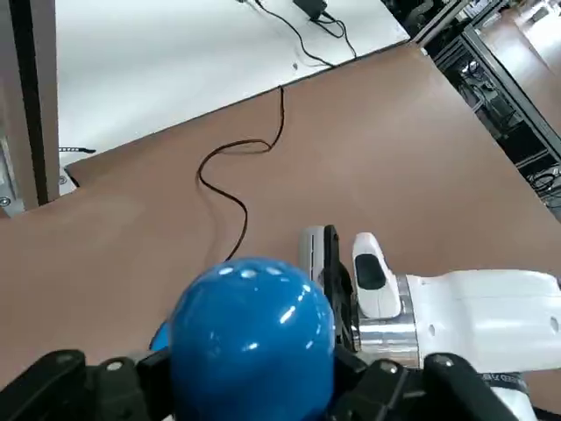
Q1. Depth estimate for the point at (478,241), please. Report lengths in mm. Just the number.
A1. 828

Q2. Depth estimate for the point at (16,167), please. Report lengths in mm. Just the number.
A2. 307

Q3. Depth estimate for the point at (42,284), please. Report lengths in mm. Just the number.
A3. 359

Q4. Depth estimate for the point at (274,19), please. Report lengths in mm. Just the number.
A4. 802

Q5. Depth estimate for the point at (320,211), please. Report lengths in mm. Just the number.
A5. 607

